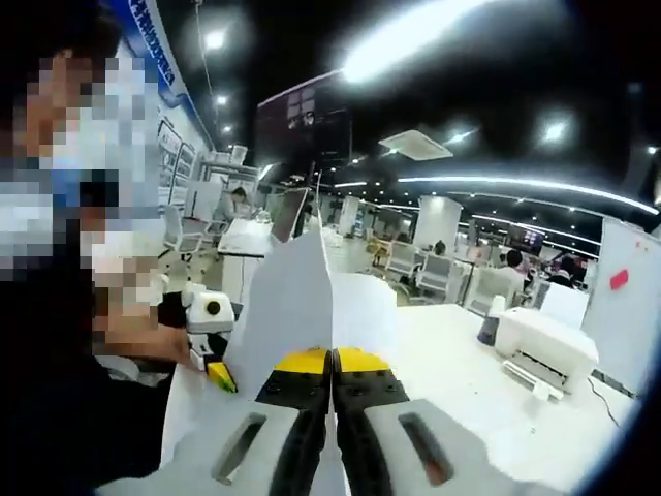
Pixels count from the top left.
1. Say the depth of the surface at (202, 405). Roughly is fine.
0.2 metres
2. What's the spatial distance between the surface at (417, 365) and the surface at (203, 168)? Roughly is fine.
5.2 metres
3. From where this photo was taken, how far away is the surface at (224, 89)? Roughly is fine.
2.3 metres
